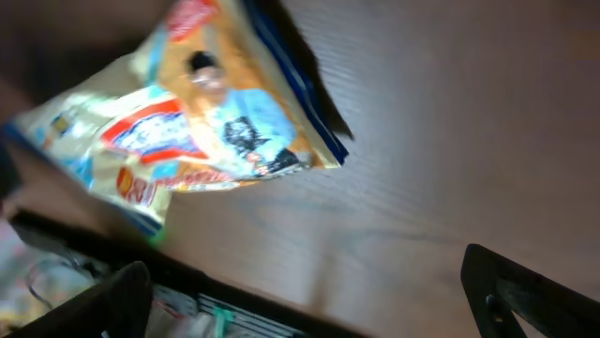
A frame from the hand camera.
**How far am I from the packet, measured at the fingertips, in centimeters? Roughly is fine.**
12

